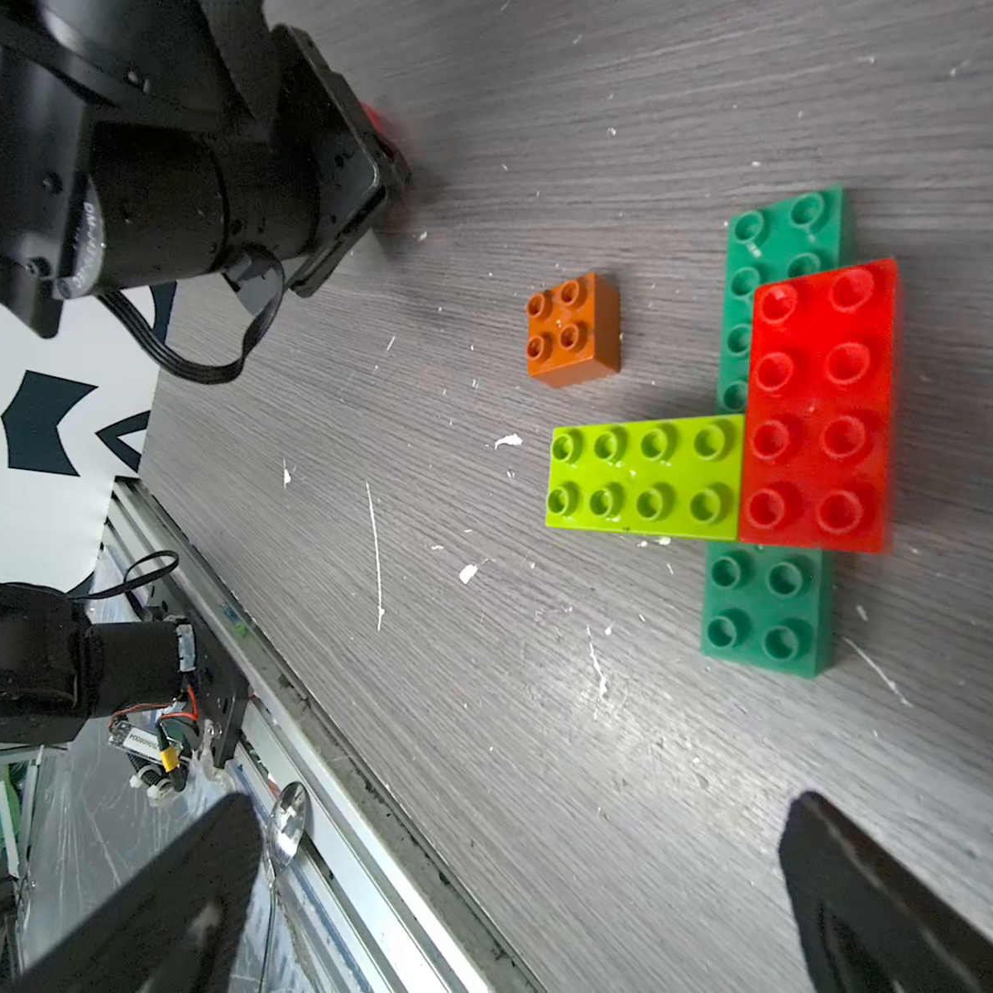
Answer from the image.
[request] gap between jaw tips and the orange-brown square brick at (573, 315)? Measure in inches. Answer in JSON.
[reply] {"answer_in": 6.6}
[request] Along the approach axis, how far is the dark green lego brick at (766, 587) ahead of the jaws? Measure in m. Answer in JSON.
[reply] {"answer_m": 0.068}
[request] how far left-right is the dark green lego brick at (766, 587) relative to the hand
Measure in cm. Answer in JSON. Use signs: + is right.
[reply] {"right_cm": 6.5}
